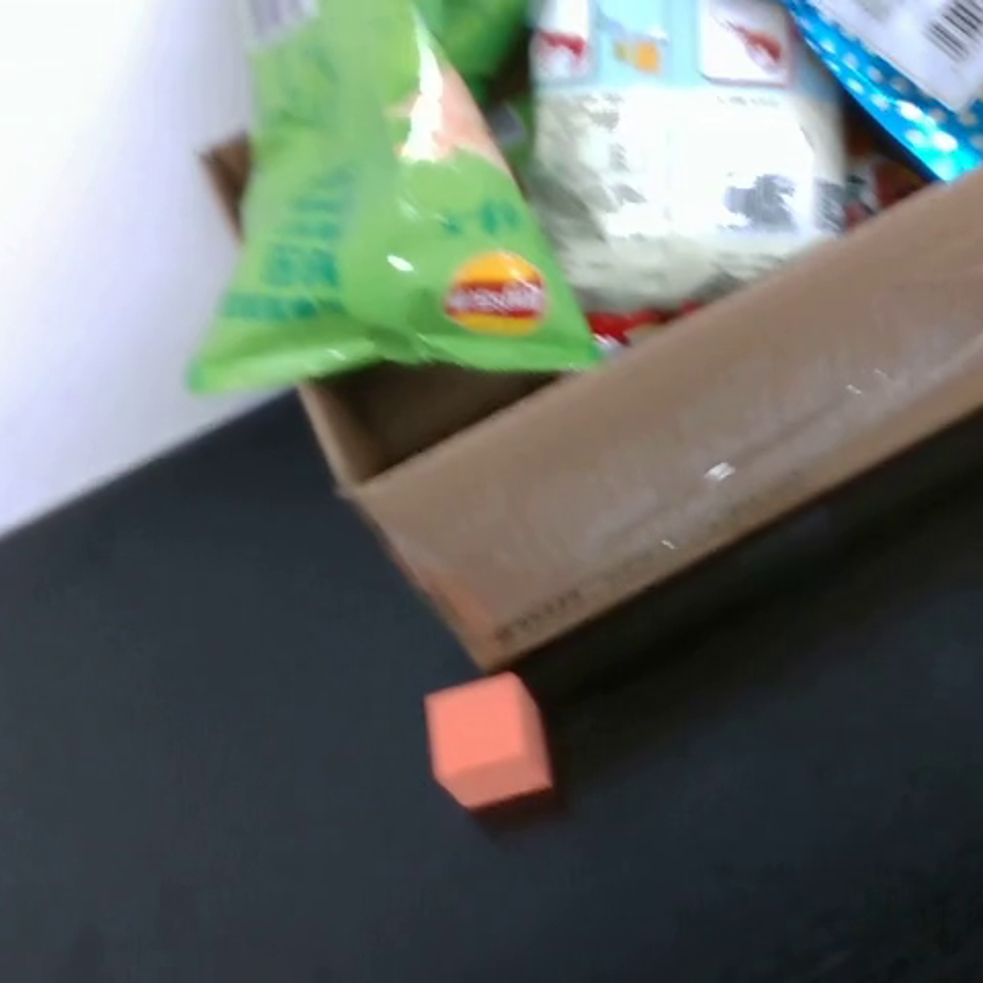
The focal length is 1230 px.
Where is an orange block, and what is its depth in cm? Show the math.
Position in the image: (484, 725)
Endpoints: (471, 682), (501, 803)
Span in the image = √((501 - 471)² + (803 - 682)²) = 125 px
Actual span ≈ 5.0 cm
Depth = focal length · actual span / span in the image = 1230 · 5.0 / 125 = 49.2 cm
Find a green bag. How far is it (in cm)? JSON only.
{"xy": [398, 246], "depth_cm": 37.4}
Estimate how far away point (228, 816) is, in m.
0.51
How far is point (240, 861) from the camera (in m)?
0.50
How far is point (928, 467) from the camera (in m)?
0.53
